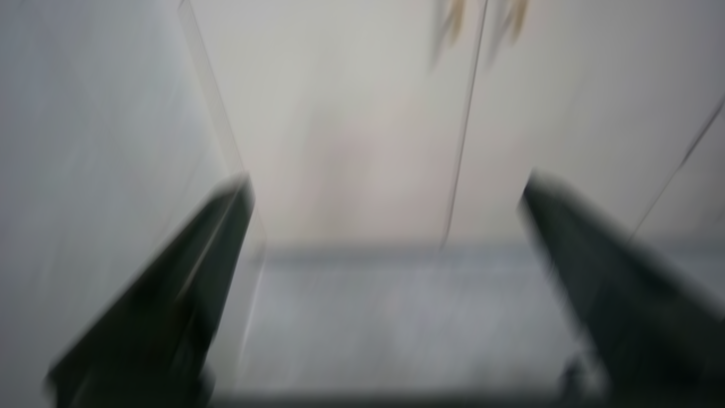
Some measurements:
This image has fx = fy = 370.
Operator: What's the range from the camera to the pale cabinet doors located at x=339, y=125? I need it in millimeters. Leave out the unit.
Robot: 601
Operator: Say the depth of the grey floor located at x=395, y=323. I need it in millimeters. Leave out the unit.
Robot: 793
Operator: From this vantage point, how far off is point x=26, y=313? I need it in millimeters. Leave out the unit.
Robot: 297
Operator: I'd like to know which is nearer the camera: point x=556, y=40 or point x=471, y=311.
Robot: point x=556, y=40
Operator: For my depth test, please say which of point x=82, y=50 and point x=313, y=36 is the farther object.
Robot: point x=313, y=36
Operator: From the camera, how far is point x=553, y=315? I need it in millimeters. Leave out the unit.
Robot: 798
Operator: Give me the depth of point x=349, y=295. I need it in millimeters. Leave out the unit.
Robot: 847
